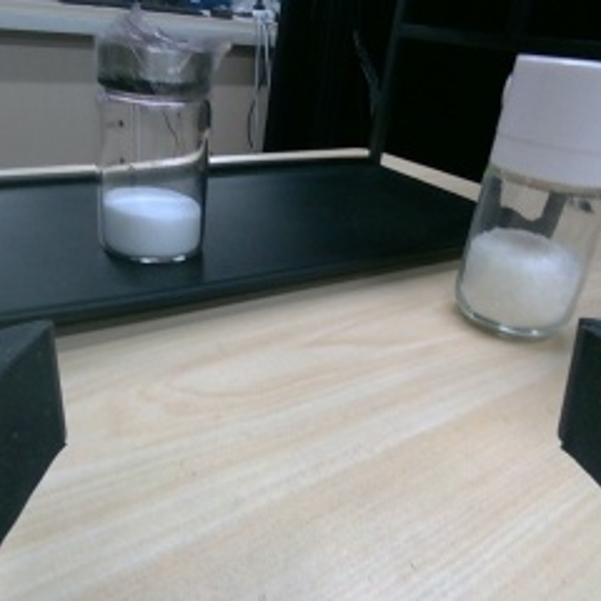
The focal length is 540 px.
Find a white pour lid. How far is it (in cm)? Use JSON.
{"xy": [587, 106], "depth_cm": 21.6}
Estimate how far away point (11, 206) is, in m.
0.34
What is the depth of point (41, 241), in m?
0.30
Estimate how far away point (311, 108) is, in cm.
152.1
